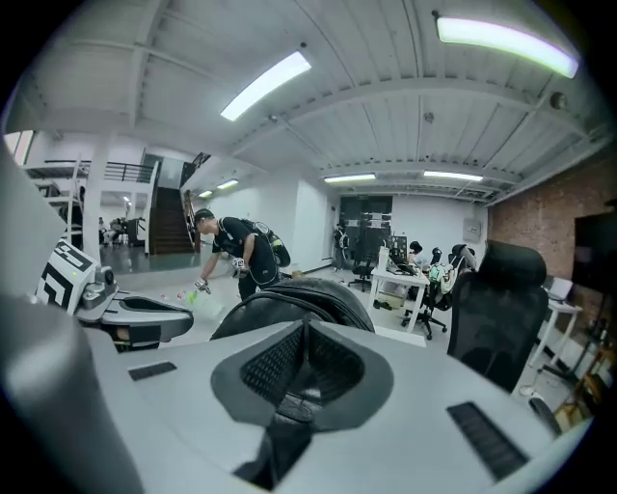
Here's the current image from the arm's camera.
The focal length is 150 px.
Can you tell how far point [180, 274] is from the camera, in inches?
92.0 in

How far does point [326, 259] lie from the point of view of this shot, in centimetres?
472.0 cm

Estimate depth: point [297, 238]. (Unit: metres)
3.381 m

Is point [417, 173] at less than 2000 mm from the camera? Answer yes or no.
no

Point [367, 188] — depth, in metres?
4.024 m

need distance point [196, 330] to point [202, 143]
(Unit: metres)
3.131 m

